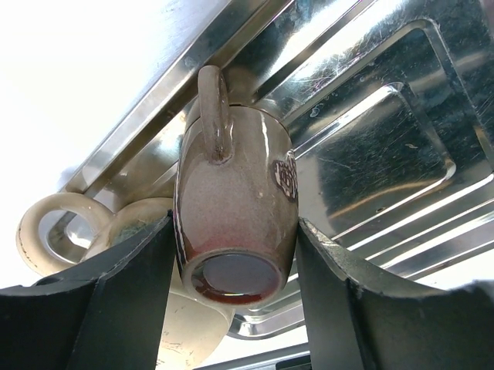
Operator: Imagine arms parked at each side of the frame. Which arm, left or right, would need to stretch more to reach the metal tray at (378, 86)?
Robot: Left
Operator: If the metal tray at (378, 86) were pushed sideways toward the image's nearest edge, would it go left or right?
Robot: Right
